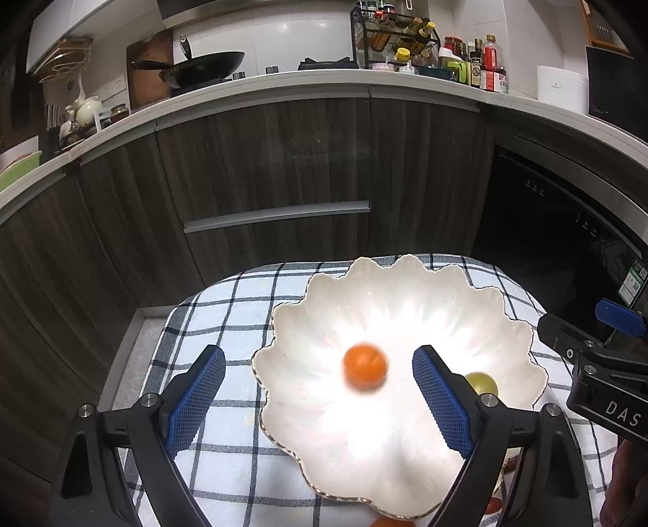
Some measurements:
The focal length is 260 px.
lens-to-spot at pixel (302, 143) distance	62.4 centimeters.
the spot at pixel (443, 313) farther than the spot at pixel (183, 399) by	22.4 centimeters.
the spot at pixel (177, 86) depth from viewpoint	63.7 centimeters.
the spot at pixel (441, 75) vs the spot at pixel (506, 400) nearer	The spot at pixel (506, 400).
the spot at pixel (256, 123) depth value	57.4 centimeters.
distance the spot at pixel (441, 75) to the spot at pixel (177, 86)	88.4 centimeters.
